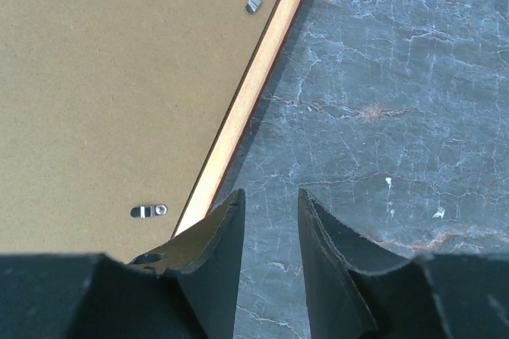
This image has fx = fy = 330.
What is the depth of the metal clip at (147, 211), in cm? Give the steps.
Physical span: about 2.9 cm
Opposite edges: (130, 213), (166, 210)
Span in the image = sqrt((166 - 130)^2 + (213 - 210)^2) = 36 px
Distance = focal length * physical span / span in the image = 330 * 2.9 / 36 = 26.6 cm
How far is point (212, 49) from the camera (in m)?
0.261
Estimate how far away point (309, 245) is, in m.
0.096
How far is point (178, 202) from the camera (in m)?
0.251
